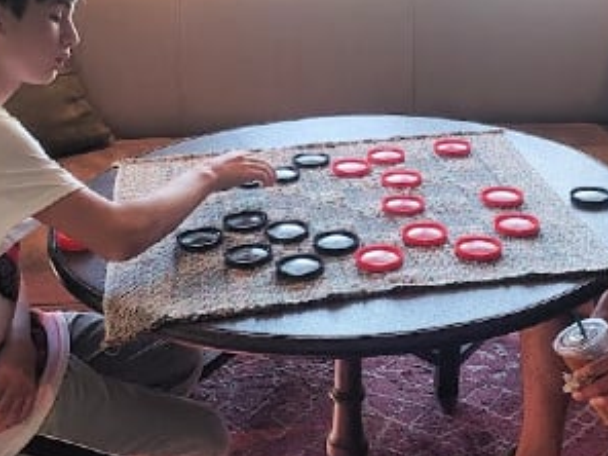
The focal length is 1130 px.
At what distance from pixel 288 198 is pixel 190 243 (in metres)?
0.23

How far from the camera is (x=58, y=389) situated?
1.57m

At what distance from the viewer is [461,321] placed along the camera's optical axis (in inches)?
53.4

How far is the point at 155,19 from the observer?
2.95m

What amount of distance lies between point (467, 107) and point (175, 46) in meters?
0.79

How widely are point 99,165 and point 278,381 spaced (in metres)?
0.69

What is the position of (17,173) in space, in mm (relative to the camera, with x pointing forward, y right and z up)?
(1410, -342, 65)

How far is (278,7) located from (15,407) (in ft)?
5.53

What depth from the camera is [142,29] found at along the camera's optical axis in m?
2.95

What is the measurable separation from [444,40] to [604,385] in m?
1.65

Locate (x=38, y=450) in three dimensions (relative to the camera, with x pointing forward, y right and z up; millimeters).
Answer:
(1563, -352, -298)

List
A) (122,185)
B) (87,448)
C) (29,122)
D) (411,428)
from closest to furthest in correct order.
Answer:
1. (87,448)
2. (122,185)
3. (411,428)
4. (29,122)

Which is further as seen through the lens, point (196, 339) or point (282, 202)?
point (282, 202)

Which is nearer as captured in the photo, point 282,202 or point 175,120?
point 282,202

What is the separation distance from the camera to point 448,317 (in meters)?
1.37

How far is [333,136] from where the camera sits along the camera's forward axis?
6.81ft

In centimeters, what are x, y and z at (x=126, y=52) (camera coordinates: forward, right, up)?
(295, -45, 45)

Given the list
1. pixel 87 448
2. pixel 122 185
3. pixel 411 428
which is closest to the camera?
pixel 87 448

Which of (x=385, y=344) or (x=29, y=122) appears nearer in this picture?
(x=385, y=344)

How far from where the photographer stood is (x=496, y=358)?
8.65ft

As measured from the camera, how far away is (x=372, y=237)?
62.9 inches

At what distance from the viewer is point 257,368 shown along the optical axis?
263 cm

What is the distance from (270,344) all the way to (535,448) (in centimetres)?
83
